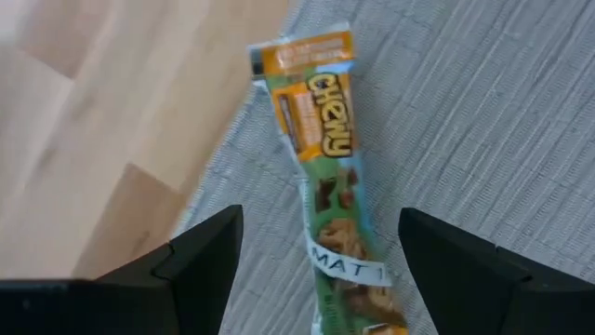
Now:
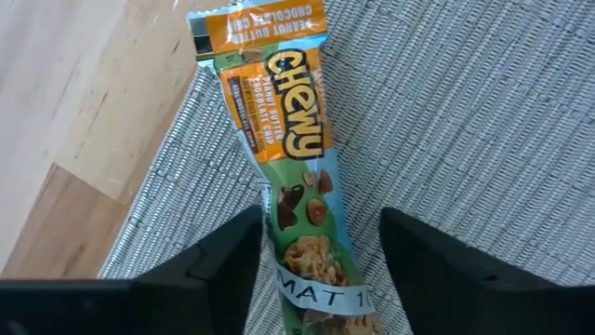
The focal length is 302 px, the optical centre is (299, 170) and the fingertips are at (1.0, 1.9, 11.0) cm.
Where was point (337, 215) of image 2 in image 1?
[362, 204]
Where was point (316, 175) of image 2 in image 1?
[346, 171]
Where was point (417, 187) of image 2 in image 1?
[428, 184]
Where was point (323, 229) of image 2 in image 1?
[352, 214]
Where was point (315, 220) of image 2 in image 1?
[345, 206]
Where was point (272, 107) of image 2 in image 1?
[312, 117]
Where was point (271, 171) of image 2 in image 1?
[310, 166]
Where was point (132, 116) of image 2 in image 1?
[194, 125]
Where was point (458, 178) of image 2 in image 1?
[462, 176]
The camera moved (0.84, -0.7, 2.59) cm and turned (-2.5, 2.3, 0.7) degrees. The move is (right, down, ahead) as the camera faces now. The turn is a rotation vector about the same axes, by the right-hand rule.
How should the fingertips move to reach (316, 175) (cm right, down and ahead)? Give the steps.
Same point in image 1: (346, 171)
Lens distortion: small
Without the rotation = (346, 171) rotated by (2.5, -2.3, -0.7) degrees = (334, 157)
Parallax in x = 334 - 316 = 18 px
Pixels from centre = 334 - 299 = 35 px
Depth = (focal length * move right - pixels from centre * move ahead) / parallax = (302 * 0.84 - 35 * 2.59) / 18 = (253.68 - 90.65) / 18 = 163.03 / 18 = 9.1 cm
Right of the camera = (x - centre x) * depth / focal length = (316 - 299) * 9.1 / 302 = 0.5 cm
Down from the camera = (y - centre y) * depth / focal length = (175 - 170) * 9.1 / 302 = 0.2 cm
From the fingertips = (right, down, depth) - fingertips = (0.5, 0.2, 9.1) - (1.0, 1.9, 11.0) = (-0.5, -1.7, -1.9) cm
If I closed now, would that point be between the fingertips? no
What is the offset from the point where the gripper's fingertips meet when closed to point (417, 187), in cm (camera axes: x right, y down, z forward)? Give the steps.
Same point in image 1: (428, 184)
Lens distortion: small
Without the rotation = (428, 184) rotated by (2.5, -2.3, -0.7) degrees = (414, 169)
Parallax in y = 169 - 187 = -18 px
Pixels from centre = 169 - 170 = -1 px
Depth = (focal length * move down - pixels from centre * move ahead) / parallax = (302 * (-0.7) - (-1) * 2.59) / (-18) = (-211.4 - (-2.59)) / (-18) = -208.81 / (-18) = 11.6 cm
Right of the camera = (x - centre x) * depth / focal length = (417 - 299) * 11.6 / 302 = 4.5 cm
Down from the camera = (y - centre y) * depth / focal length = (187 - 170) * 11.6 / 302 = 0.7 cm
From the fingertips = (right, down, depth) - fingertips = (4.5, 0.7, 11.6) - (1.0, 1.9, 11.0) = (3.5, -1.2, 0.6) cm
If I closed now, would that point be between the fingertips? maybe
